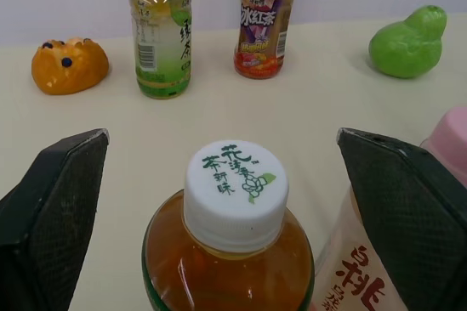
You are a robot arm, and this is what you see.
Width across the white cap, please.
1) 5.1 cm
2) 2.7 cm
2
Camera distance of the white cap?
1) 8.6 cm
2) 17.7 cm
3) 36.3 cm
1
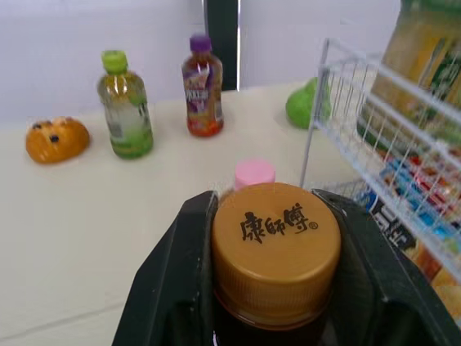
Width across the purple-capped bottle, please.
1) 5.7 cm
2) 3.8 cm
3) 1.7 cm
4) 2.6 cm
1
Camera distance of the gold-brown cap?
1) 6.9 cm
2) 11.2 cm
3) 4.3 cm
4) 2.6 cm
1
